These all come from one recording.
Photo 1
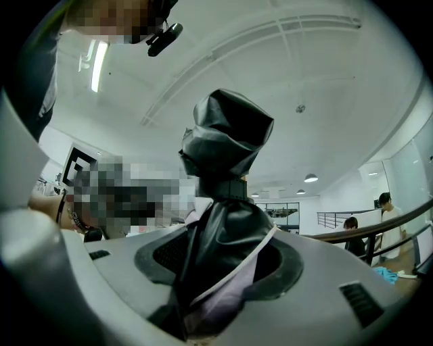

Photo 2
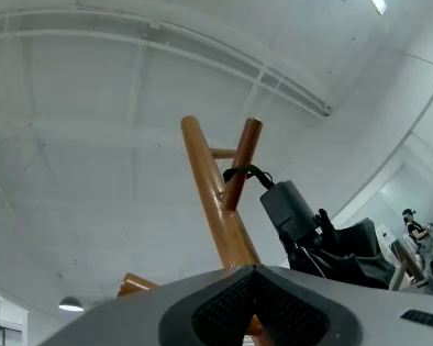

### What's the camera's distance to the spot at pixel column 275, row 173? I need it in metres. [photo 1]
4.86

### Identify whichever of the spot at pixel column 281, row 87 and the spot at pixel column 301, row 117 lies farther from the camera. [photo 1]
spot at pixel column 301, row 117

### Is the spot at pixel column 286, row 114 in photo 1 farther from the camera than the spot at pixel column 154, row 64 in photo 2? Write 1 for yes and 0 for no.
1

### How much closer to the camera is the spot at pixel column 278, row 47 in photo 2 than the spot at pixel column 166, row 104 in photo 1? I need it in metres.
0.45

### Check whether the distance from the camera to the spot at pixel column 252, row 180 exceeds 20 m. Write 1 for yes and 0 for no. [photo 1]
0

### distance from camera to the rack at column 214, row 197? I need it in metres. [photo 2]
0.17

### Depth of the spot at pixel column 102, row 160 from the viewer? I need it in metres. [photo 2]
2.27

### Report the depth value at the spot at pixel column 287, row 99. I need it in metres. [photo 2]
2.09

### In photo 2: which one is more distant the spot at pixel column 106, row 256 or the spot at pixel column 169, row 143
spot at pixel column 106, row 256

